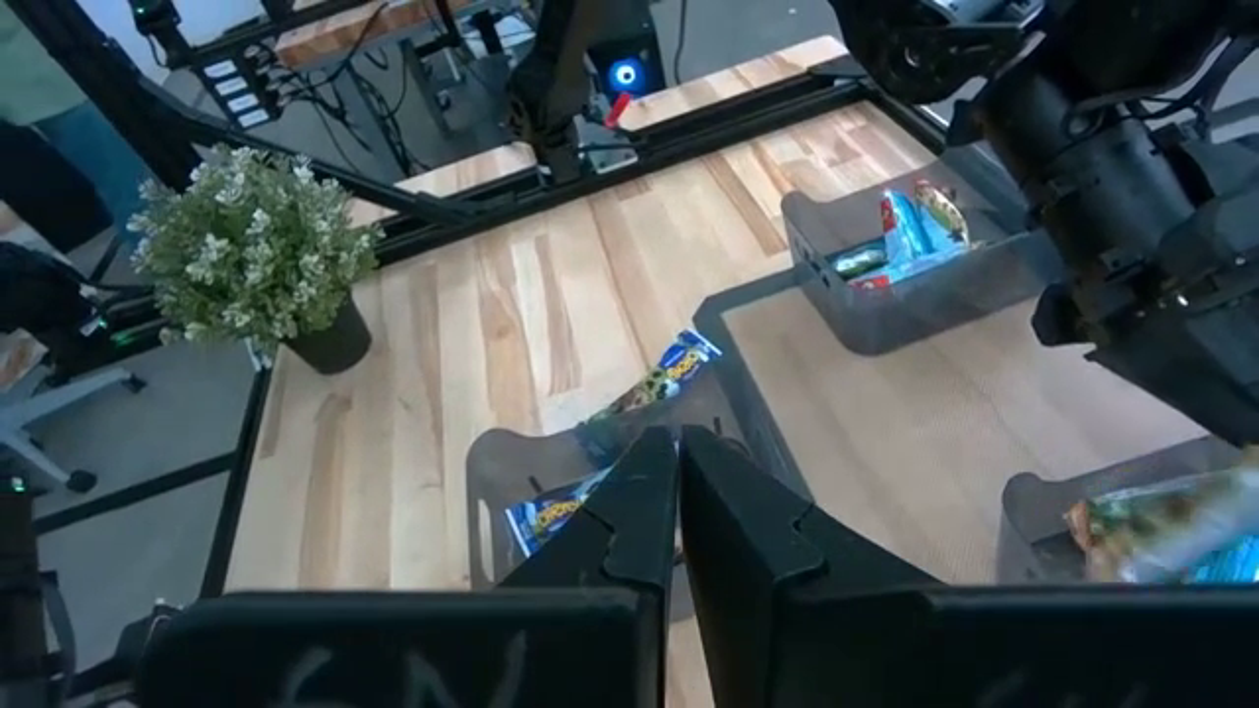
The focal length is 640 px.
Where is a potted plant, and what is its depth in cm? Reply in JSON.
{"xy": [256, 254], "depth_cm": 49.0}
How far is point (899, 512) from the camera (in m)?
0.413
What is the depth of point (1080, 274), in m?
0.305
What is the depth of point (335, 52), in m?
1.496
